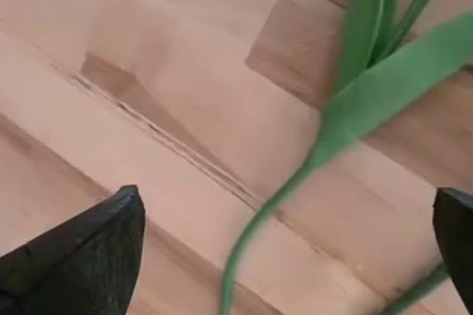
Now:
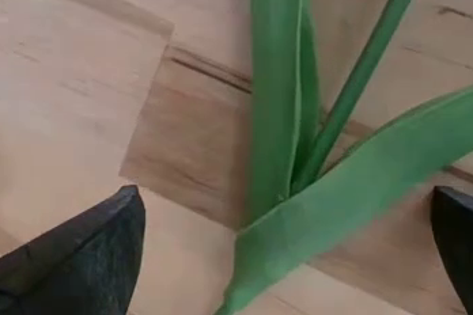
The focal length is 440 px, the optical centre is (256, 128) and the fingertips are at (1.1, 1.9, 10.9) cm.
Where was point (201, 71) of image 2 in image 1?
out of view
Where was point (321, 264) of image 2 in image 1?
[381, 146]
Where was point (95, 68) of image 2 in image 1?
out of view
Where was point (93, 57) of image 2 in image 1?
out of view
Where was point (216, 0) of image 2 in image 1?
out of view
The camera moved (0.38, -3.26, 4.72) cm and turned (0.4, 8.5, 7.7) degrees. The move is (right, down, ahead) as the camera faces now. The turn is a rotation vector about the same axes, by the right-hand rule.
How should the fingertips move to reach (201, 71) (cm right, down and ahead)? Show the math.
In image 1: out of view, so can't triangulate
Estimated depth ≈ 10.1 cm
Right of the camera = (x − centre x) × depth / focal length = (201 − 256) × 10.1 / 440 = -1.3 cm
Down from the camera = (y − centre y) × depth / focal length = (71 − 128) × 10.1 / 440 = -1.3 cm
Offset = (right, down, depth) − fingertips = (-1.3, -1.3, 10.1) − (1.1, 1.9, 10.9) = (-2.4, -3.2, -0.8) cm
Would the fingertips close on that exact spot? no
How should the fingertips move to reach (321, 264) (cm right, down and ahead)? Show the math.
In image 1: (381, 146)
Lens distortion: small
With the camera's turn undone = (381, 146) rotated by (-0.4, -8.5, -7.7) degrees = (314, 136)
Shift in y = 136 − 264 = -128 px
Pixels from centre = 136 − 128 = 8 px
Depth = (focal length × move down − pixels from centre × move ahead) / shift = (440 × (-3.26) − 8 × 4.72) / (-128) = (-1434.4 − 37.76) / (-128) = -1472.16 / (-128) = 11.5 cm
Right of the camera = (x − centre x) × depth / focal length = (321 − 256) × 11.5 / 440 = 1.7 cm
Down from the camera = (y − centre y) × depth / focal length = (264 − 128) × 11.5 / 440 = 3.6 cm
Offset = (right, down, depth) − fingertips = (1.7, 3.6, 11.5) − (1.1, 1.9, 10.9) = (0.6, 1.7, 0.6) cm
Would the fingertips close on that exact spot? maybe
